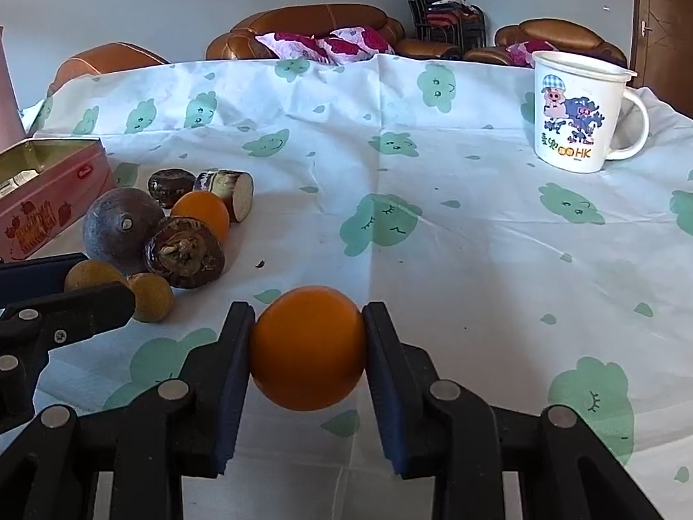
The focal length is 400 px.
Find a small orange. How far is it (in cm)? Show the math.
Pixel: (207, 207)
Edge pixels: (180, 198), (230, 225)
Span in the image = sqrt((230 - 180)^2 + (225 - 198)^2) = 57 px
Real span: about 3.4 cm
Distance = focal length * real span / span in the image = 400 * 3.4 / 57 = 23.9 cm
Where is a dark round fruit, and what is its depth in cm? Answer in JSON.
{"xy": [121, 218], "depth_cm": 19.4}
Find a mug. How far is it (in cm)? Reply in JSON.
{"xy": [579, 92], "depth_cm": 26.4}
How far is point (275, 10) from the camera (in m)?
2.896
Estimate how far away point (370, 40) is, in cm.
305.3
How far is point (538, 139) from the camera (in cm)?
32.8
